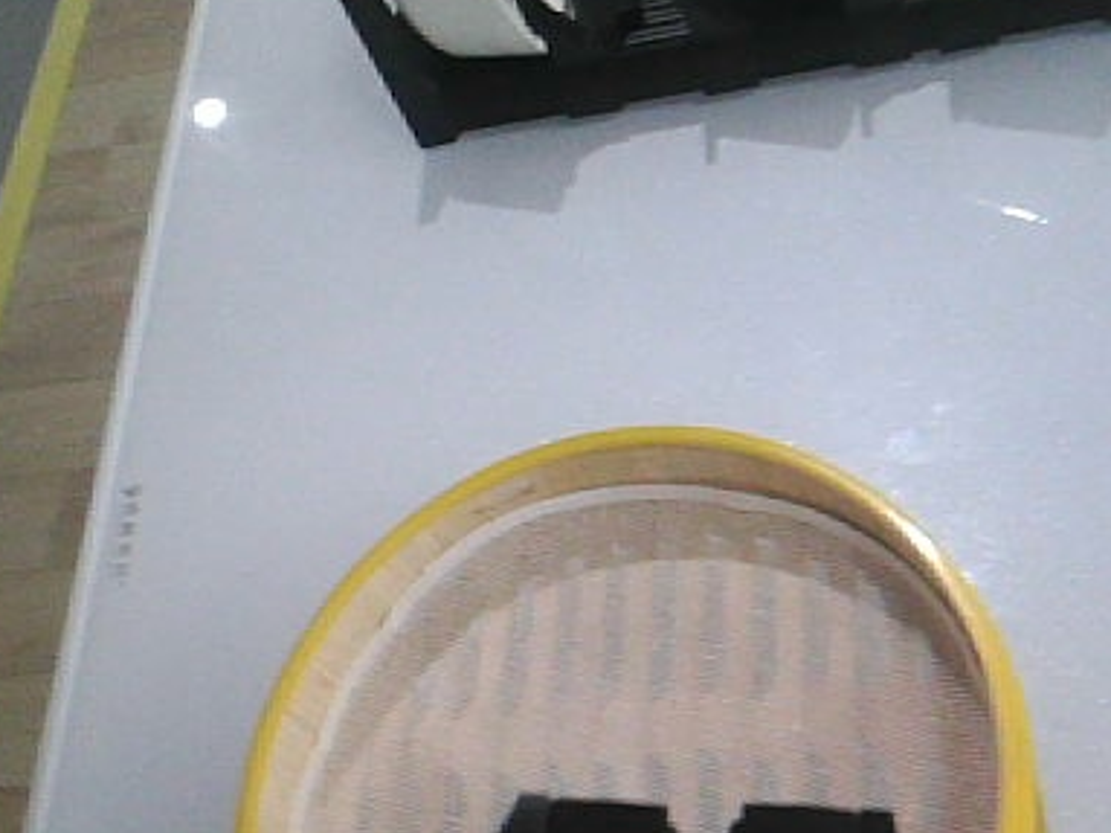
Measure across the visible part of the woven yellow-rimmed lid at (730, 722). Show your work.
True size ≈ 22.0 cm
Opposite edges: (256, 740), (1025, 712)
Apparent size = √((1025 − 256)² + (740 − 712)²) = 770 px
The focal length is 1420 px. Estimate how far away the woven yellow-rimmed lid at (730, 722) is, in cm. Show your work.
Depth = focal length × true size / apparent size = 1420 × 22.0 / 770 = 40.6 cm
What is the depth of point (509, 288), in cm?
55.9
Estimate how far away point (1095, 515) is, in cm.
45.5
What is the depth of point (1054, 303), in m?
0.495
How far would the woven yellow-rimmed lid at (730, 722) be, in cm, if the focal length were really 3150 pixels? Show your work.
Depth = focal length × true size / apparent size = 3150 × 22.0 / 770 = 90.0 cm
